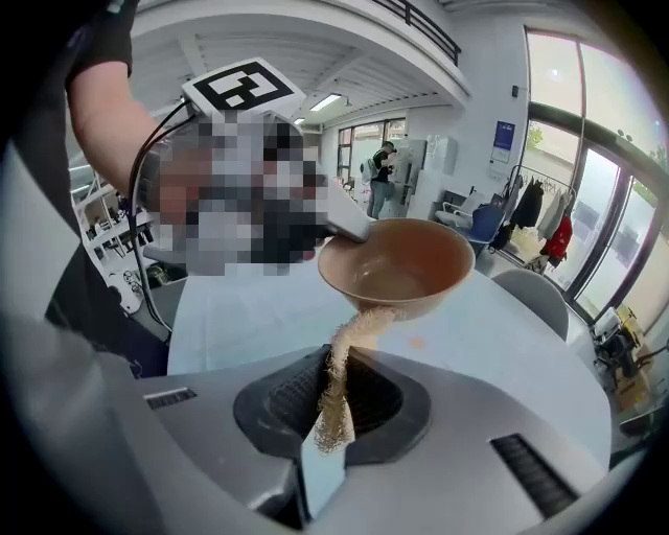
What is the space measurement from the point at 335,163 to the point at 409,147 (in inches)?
118.50

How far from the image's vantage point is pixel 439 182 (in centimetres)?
231.3

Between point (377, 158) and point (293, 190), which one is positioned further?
point (377, 158)

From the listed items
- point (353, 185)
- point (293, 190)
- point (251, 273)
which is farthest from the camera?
point (353, 185)

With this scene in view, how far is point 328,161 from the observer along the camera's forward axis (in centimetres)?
499.9

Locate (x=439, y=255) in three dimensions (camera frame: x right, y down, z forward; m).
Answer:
(0.095, -0.011, 0.131)

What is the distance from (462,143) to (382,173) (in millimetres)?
1637

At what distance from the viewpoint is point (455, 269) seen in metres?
0.116

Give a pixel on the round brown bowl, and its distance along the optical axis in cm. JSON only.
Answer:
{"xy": [402, 261], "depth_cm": 15.0}

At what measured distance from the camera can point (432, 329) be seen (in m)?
0.227

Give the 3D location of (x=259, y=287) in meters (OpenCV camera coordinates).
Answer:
(-0.157, 0.041, 0.298)

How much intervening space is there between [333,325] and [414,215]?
3.349 meters

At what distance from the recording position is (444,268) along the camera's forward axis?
12.6 cm

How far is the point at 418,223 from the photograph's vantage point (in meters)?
0.143

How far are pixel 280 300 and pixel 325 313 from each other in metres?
0.088

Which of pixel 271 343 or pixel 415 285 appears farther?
pixel 271 343

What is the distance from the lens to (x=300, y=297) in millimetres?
283

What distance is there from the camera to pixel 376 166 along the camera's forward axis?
2633 millimetres
